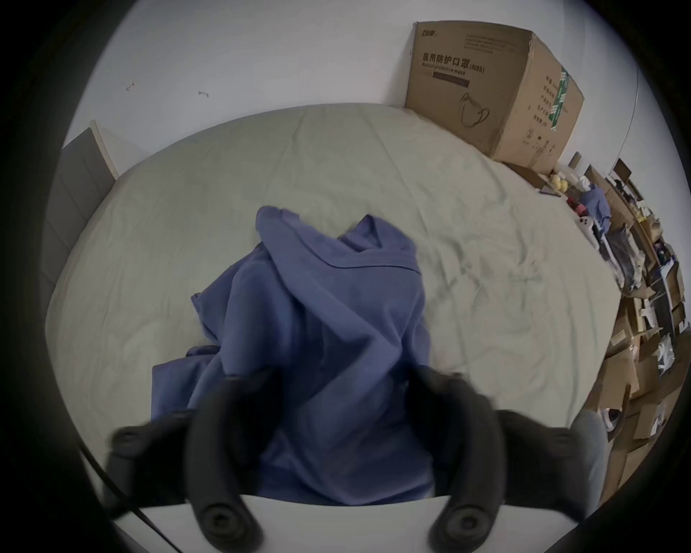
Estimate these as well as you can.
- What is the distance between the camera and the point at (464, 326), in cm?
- 18.3 centimeters.
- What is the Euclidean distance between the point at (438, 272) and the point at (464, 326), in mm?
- 66 millimeters.
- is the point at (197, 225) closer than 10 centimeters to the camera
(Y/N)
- N.
